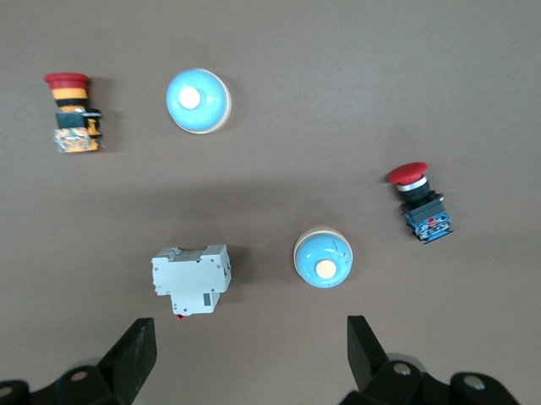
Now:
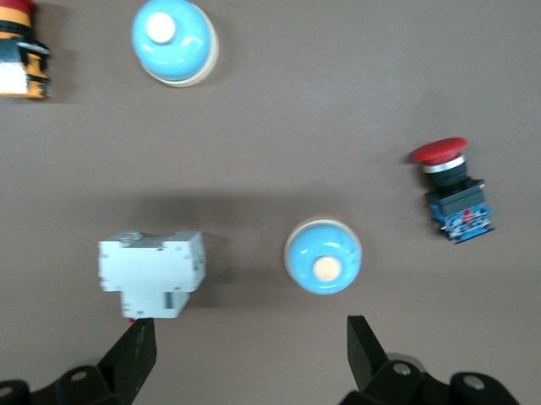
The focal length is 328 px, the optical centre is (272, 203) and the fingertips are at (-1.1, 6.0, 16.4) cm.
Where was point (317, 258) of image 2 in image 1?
[318, 261]
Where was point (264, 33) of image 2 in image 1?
[266, 89]
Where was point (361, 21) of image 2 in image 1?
[341, 75]
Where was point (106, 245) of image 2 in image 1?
[156, 261]
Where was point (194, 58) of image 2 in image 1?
[214, 114]
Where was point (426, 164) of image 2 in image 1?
[398, 184]
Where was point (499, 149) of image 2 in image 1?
[455, 167]
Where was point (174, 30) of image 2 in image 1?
[199, 99]
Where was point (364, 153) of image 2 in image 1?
[350, 176]
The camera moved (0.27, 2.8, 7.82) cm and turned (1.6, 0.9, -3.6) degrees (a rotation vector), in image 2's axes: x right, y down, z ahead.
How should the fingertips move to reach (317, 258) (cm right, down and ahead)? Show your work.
In image 1: (318, 261)
Lens distortion: small
Corrected for the turn = (318, 261) rotated by (-1.6, -0.9, 3.6) degrees = (309, 273)
Shift in y = 273 - 258 = 15 px
Pixels from centre = 273 - 203 = 70 px
Depth = (focal length × move down - pixels from centre × move ahead) / shift = (328 × 2.8 - 70 × 7.82) / 15 = (918.4 - 547.4) / 15 = 371 / 15 = 24.7 cm
Right of the camera = (x - centre x) × depth / focal length = (317 - 272) × 24.7 / 328 = 3.4 cm
Down from the camera = (y - centre y) × depth / focal length = (258 - 203) × 24.7 / 328 = 4.1 cm
From the fingertips = (right, down, depth) - fingertips = (3.4, 4.1, 24.7) - (-1.1, 6.0, 16.4) = (4.5, -1.9, 8.3) cm
Is that point where the fingertips would close? no
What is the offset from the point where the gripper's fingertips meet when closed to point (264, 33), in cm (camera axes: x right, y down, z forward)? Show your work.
In image 1: (266, 89)
Lens distortion: small
Corrected for the turn = (266, 89) rotated by (-1.6, -0.9, 3.6) degrees = (268, 99)
Shift in y = 99 - 33 = 66 px
Pixels from centre = 99 - 203 = -104 px
Depth = (focal length × move down - pixels from centre × move ahead) / shift = (328 × 2.8 - (-104) × 7.82) / 66 = (918.4 - (-813.28)) / 66 = 1731.68 / 66 = 26.2 cm
Right of the camera ≈ -0.7 cm
Down from the camera ≈ -13.8 cm
From the fingertips = (right, down, depth) - fingertips = (-0.7, -13.8, 26.2) - (-1.1, 6.0, 16.4) = (0.4, -19.8, 9.8) cm
Is that point where the fingertips would close? no
